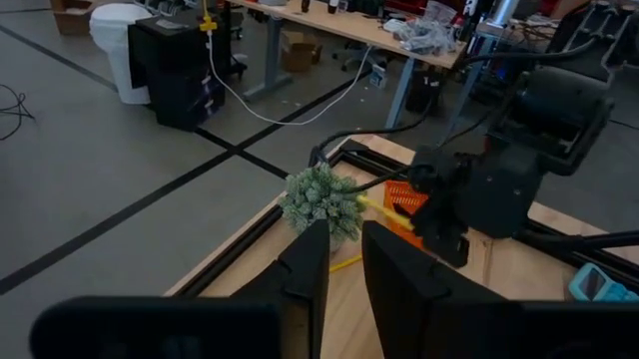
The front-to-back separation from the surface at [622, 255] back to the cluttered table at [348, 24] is 1.7 metres.
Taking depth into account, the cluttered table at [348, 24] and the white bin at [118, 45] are 1.6 metres apart.
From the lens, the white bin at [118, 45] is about 2.1 metres away.
